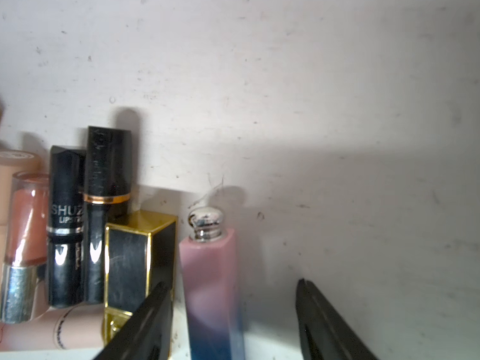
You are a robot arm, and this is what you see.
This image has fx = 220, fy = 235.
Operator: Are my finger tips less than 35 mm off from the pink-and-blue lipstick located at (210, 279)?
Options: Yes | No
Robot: Yes
